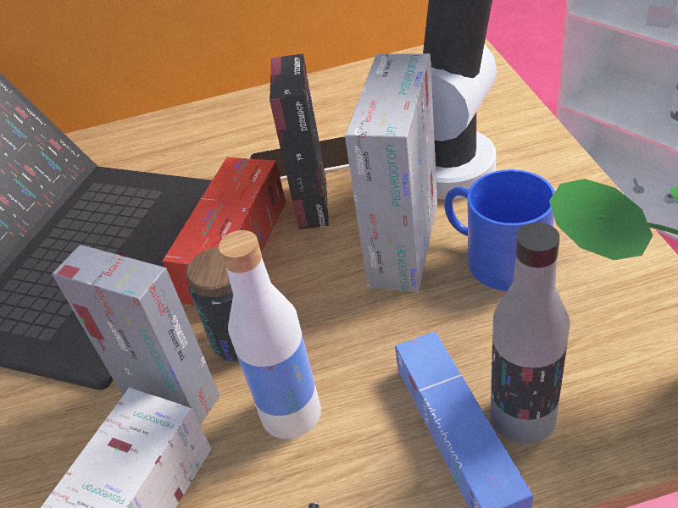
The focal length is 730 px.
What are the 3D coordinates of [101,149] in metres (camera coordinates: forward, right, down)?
(1.096, -0.359, -0.158)

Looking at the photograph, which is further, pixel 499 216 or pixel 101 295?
pixel 499 216

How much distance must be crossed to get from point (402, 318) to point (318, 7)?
561 mm

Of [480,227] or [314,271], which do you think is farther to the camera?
[314,271]

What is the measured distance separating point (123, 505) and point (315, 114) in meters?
0.663

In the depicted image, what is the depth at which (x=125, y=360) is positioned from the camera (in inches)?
26.89

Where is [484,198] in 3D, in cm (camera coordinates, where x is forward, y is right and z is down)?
(80.3, 16.1, -6.1)

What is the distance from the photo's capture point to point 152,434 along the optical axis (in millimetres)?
632

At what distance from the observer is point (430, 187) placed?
2.730ft

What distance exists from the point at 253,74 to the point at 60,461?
2.217 feet

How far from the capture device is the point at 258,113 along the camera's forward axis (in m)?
1.110

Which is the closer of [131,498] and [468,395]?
[131,498]

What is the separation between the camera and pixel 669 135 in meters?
1.627

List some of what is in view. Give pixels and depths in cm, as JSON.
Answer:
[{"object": "box", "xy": [137, 327], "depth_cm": 62.2}, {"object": "laptop", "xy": [61, 218], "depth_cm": 96.6}, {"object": "bottle", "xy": [530, 341], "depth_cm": 56.0}, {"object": "mug", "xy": [502, 206], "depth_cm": 81.9}]

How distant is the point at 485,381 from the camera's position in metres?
0.711

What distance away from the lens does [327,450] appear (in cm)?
68.0

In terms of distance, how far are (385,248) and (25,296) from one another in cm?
43.8

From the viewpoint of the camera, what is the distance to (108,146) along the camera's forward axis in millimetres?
1098
